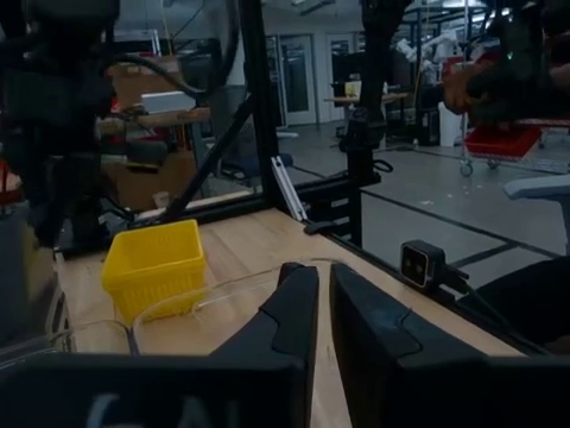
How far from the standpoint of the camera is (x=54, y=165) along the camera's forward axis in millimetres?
326

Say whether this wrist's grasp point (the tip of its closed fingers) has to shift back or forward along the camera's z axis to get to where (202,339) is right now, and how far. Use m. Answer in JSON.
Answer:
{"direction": "forward", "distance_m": 0.316}

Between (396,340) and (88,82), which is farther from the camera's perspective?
(88,82)

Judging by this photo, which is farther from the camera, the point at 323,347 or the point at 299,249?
the point at 299,249

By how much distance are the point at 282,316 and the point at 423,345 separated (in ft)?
0.083

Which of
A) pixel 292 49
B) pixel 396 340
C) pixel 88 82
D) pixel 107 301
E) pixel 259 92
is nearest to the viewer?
pixel 396 340

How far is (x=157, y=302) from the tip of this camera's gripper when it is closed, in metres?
0.395

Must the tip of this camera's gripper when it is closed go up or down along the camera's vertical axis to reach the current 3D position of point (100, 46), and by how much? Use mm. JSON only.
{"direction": "up", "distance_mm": 152}

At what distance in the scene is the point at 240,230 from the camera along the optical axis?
74.3 cm

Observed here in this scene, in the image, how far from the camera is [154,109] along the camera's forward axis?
238.7 cm

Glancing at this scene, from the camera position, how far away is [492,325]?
0.404 metres

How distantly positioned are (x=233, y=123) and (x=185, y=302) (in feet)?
1.368

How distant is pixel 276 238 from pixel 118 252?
0.266 metres

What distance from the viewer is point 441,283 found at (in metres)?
0.462

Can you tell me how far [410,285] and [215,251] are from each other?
32.1 cm

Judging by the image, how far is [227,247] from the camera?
664mm

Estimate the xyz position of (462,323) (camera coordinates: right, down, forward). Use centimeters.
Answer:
(19.5, 12.1, 41.5)

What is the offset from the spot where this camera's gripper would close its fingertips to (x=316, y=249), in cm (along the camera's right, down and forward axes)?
(3.9, 3.7, 51.7)

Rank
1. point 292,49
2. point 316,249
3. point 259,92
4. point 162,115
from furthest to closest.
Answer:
point 292,49, point 162,115, point 259,92, point 316,249

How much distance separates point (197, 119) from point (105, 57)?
222.9 centimetres

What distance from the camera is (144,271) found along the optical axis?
0.438 metres

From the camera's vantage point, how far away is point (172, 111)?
2429 mm

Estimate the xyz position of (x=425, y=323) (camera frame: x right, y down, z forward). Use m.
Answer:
(0.026, 0.020, 0.070)

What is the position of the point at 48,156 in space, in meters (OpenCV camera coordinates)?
(-0.197, -0.048, 0.323)

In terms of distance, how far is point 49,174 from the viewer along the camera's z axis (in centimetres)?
32.6

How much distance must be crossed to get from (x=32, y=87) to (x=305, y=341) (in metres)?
0.307

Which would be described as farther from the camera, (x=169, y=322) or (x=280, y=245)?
(x=280, y=245)
